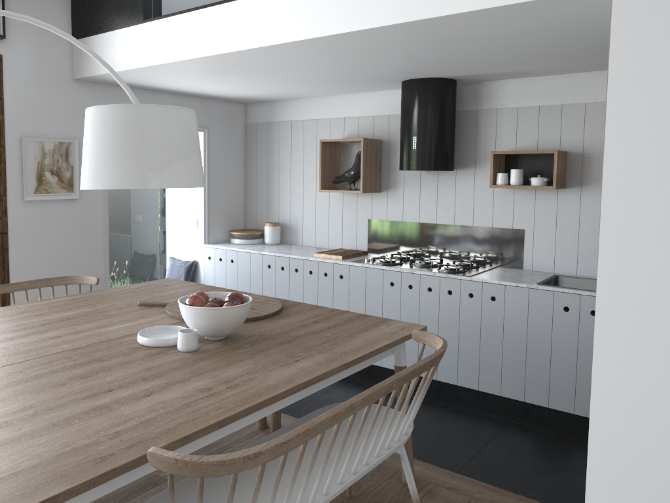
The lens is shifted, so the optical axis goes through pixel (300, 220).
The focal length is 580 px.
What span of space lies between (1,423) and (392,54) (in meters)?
2.72

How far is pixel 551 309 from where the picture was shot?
3625 millimetres

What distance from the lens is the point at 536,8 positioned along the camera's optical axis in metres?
2.43

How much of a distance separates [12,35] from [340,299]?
309cm

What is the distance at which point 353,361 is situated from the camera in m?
2.20

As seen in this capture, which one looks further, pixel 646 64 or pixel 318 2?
pixel 318 2

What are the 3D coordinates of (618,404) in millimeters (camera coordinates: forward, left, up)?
(612, -336, -195)

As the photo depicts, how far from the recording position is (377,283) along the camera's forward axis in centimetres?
440

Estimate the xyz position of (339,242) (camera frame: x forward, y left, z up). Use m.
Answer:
(5.29, -0.34, -0.20)

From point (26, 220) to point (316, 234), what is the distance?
8.13ft

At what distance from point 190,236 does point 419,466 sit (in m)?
3.47

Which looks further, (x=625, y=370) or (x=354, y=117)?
(x=354, y=117)

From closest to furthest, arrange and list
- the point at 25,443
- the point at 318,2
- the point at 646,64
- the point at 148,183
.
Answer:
the point at 646,64 → the point at 25,443 → the point at 148,183 → the point at 318,2

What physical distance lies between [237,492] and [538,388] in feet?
8.41

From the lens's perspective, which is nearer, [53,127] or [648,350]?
[648,350]

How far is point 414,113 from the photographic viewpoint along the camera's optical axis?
429 centimetres

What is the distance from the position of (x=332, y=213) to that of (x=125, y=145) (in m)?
3.48

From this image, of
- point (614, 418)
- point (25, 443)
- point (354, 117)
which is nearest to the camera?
point (614, 418)

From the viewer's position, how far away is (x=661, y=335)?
583mm

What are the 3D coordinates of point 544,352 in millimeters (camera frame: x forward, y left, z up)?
(3663, -1543, -837)

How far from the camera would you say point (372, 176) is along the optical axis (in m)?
4.87

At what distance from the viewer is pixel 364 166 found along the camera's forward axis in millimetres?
4763

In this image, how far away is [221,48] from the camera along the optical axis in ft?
11.2
